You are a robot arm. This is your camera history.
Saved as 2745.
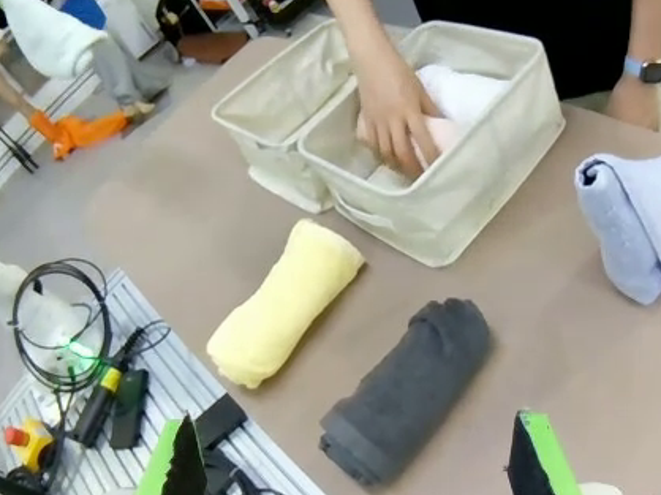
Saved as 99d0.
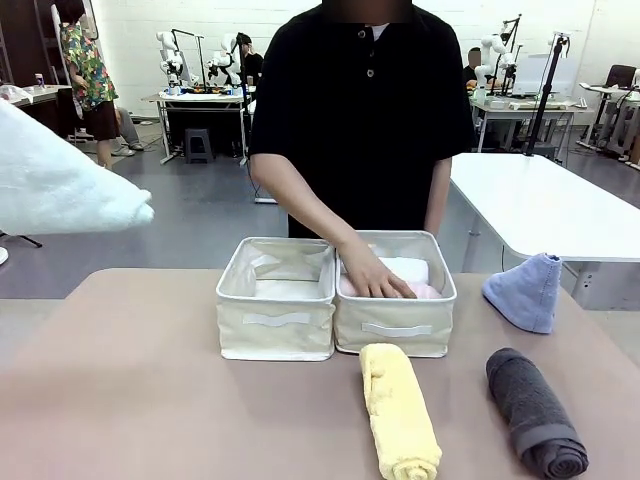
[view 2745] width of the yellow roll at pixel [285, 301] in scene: 0.078 meters.
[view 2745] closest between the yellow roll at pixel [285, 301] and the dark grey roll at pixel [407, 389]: The dark grey roll.
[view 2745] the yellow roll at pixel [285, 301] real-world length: 0.216 meters.
